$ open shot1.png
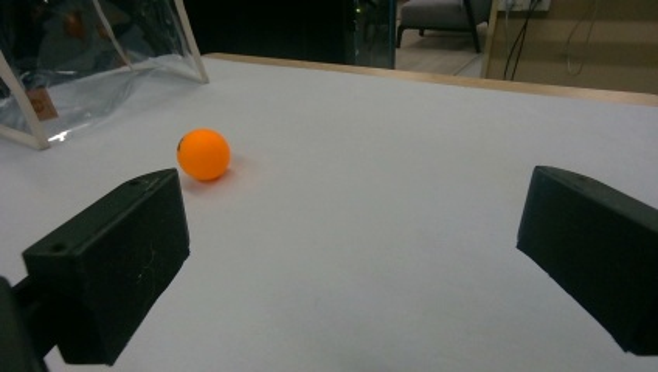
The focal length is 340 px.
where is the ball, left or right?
left
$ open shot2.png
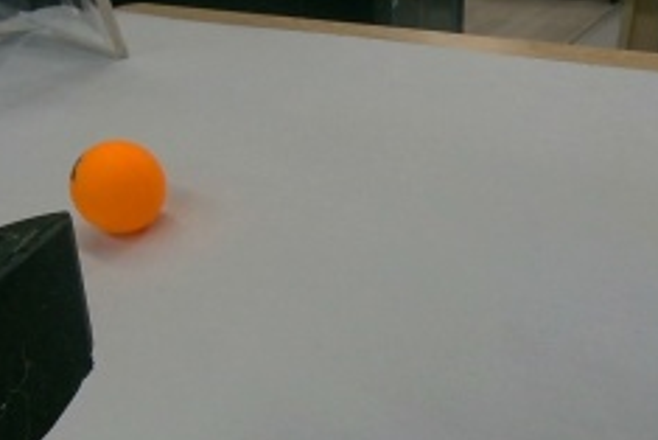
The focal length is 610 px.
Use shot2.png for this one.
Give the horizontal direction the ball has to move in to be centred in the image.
right
